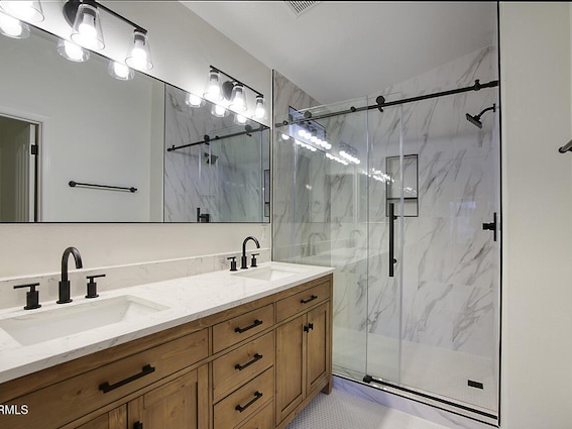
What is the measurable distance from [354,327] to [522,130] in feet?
6.58

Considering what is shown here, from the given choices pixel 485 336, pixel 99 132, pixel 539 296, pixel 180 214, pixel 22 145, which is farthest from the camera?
pixel 485 336

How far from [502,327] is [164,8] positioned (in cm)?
210

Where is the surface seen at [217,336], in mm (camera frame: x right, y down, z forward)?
(-277, 490, 1111)

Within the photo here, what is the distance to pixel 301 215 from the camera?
2.56 meters

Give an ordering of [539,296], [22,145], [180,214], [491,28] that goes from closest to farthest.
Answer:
[491,28], [539,296], [22,145], [180,214]

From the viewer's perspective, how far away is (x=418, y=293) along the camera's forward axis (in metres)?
2.71

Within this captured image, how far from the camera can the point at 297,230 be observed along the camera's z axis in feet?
8.28

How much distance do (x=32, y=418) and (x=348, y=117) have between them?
7.67ft

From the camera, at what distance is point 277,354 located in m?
1.46

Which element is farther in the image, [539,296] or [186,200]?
[186,200]

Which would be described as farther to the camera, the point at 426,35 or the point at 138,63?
the point at 138,63

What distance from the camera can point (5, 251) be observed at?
3.35 feet

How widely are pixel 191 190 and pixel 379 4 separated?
1580 mm

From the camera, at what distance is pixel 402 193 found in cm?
222

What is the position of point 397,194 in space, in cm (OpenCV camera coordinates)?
(100, -18, 252)

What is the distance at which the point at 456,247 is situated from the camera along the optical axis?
8.43 ft

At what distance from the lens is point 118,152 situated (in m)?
1.39

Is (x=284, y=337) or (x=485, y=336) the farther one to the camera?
(x=485, y=336)

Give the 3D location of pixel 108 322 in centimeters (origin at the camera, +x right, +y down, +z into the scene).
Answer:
(-74, 45, 114)

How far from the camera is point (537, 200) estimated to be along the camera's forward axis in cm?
69

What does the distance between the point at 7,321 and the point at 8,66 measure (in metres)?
0.95

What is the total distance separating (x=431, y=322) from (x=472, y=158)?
60.6 inches
